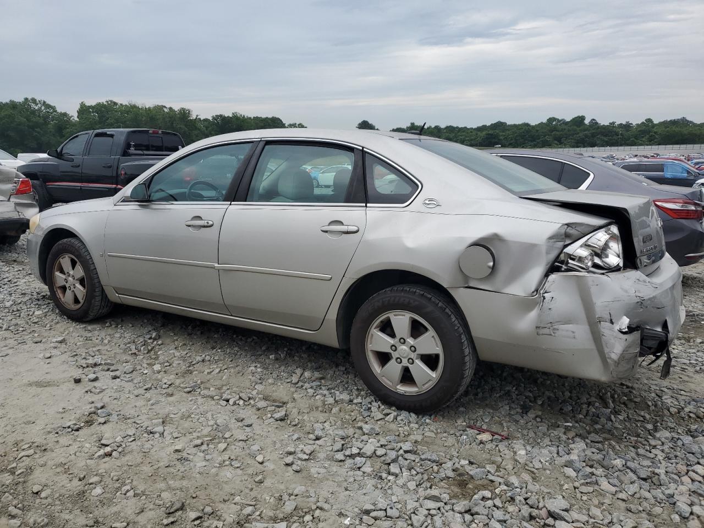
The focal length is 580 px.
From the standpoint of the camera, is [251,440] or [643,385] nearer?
[251,440]

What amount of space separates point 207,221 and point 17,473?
183 cm

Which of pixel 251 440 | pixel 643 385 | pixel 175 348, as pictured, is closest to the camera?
pixel 251 440

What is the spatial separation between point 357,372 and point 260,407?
0.64 metres

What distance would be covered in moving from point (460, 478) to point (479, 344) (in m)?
0.68

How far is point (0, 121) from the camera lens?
250ft

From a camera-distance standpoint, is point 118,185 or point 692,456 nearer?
point 692,456

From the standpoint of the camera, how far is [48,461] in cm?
280

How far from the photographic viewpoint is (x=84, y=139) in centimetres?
1145

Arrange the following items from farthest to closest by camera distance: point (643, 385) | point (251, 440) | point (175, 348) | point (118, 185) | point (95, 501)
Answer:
1. point (118, 185)
2. point (175, 348)
3. point (643, 385)
4. point (251, 440)
5. point (95, 501)

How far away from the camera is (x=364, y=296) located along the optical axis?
349cm

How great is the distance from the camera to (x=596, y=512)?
8.00 ft

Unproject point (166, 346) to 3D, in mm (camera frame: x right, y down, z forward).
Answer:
(-1423, 632, 4434)

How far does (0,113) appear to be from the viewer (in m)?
77.8

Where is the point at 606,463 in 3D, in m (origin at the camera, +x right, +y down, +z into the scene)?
(1.23, 0.97, 2.79)

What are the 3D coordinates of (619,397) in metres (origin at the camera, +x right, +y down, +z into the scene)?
(1.63, 0.82, 3.52)

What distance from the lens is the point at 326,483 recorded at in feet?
8.75

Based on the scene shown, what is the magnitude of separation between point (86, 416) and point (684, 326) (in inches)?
187

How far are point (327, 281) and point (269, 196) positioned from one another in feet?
2.53

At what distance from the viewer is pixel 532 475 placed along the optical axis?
2717 millimetres

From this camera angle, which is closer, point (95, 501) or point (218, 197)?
point (95, 501)

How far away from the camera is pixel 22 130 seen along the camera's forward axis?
252 ft

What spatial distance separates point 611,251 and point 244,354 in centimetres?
261
